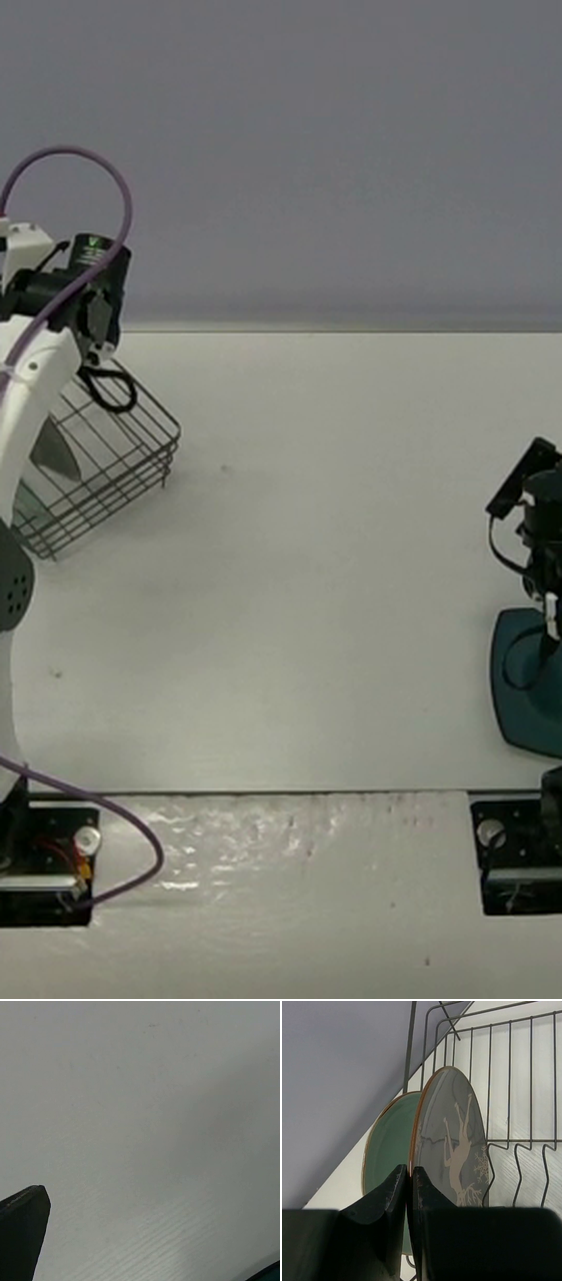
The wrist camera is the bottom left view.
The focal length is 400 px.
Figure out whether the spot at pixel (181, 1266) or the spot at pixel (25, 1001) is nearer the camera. The spot at pixel (181, 1266).
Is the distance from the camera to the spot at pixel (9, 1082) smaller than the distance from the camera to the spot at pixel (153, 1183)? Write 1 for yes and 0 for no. 0
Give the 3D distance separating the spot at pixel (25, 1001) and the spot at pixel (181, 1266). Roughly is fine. About 31 cm.
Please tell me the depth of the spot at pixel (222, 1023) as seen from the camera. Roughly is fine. About 36 cm.
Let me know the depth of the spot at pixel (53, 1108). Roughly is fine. About 38 cm.
